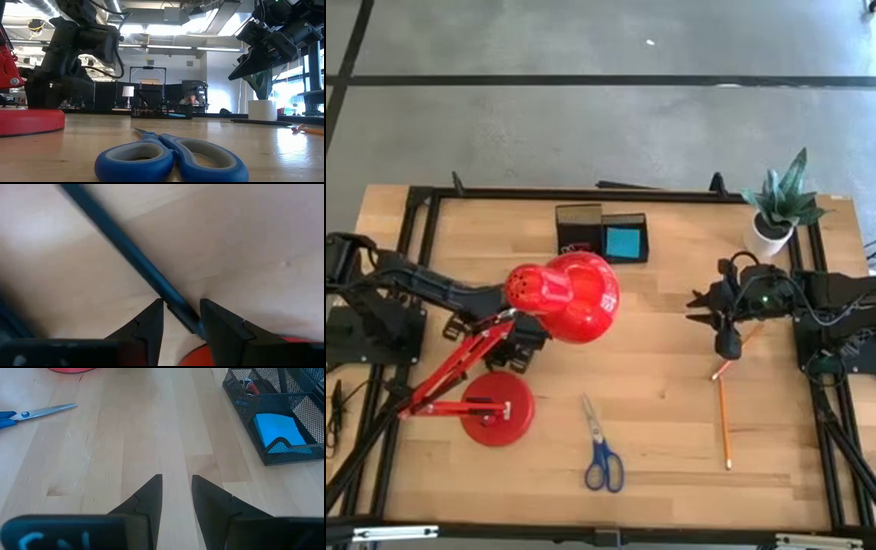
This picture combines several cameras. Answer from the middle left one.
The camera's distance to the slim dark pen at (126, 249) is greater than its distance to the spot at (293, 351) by 2.2 inches.
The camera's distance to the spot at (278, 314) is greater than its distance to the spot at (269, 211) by 1.0 inches.
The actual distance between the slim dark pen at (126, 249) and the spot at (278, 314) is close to 3.8 inches.
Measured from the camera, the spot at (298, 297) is 3.5 inches away.
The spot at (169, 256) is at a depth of 3.6 inches.
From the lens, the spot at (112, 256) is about 3.8 inches away.
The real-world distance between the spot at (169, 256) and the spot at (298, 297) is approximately 2.9 inches.
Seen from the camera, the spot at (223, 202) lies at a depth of 2.9 inches.
